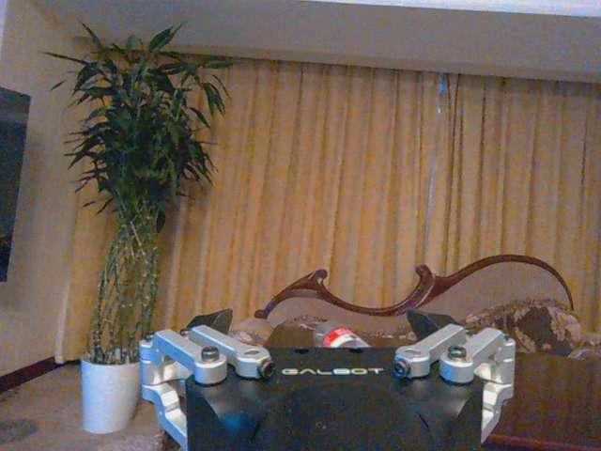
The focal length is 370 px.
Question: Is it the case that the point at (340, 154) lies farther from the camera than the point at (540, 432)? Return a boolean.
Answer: True

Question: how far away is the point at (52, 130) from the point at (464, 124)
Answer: 9.0 feet

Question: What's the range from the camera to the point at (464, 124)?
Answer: 8.5 feet

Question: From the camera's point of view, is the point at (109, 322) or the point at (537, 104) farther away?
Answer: The point at (537, 104)

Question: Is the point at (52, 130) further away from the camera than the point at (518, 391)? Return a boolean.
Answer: True

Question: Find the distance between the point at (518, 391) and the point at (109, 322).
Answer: 6.6 feet

